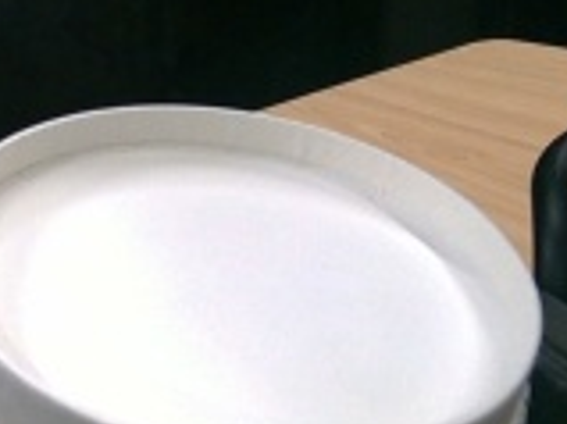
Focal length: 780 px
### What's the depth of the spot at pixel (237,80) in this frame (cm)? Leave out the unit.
144

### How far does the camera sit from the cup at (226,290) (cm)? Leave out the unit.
7

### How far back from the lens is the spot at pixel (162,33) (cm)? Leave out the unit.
132

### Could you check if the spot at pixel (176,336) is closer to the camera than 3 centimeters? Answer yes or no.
No

